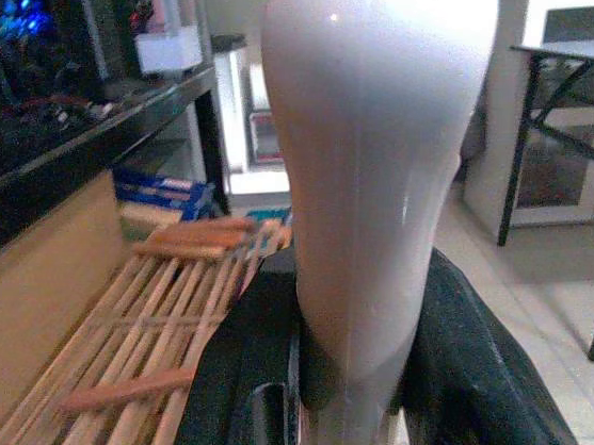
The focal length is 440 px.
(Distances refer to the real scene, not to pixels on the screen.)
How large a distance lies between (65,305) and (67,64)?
1.216 feet

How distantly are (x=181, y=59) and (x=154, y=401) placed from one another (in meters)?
0.88

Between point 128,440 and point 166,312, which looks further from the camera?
point 166,312

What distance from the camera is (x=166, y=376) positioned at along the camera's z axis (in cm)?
49.0

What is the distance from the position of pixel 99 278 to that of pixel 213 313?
236 millimetres

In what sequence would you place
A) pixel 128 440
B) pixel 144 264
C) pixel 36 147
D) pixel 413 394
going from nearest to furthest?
pixel 413 394 < pixel 128 440 < pixel 36 147 < pixel 144 264

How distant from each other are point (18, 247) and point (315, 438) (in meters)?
0.57

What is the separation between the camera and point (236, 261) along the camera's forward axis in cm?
74.4

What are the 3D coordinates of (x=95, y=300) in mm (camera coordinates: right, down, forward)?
(-319, 124, 702)

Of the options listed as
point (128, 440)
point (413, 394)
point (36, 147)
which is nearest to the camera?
point (413, 394)

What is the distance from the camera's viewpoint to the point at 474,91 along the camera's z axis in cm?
6.1

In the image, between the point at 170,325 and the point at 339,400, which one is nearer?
the point at 339,400

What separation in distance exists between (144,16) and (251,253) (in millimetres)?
718

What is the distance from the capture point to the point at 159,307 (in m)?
0.66

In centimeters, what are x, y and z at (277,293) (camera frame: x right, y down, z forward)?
(-0.3, 1.2, 7.3)

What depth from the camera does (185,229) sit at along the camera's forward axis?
800 millimetres

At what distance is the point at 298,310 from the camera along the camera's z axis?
0.231ft

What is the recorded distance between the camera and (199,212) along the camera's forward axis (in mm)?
969

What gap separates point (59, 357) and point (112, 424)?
13.3 cm

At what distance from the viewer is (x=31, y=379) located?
1.806 ft

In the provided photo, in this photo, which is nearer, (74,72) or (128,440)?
(128,440)

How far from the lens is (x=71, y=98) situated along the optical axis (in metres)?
0.69

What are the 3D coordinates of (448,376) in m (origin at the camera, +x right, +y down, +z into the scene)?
(0.020, 0.021, 0.058)
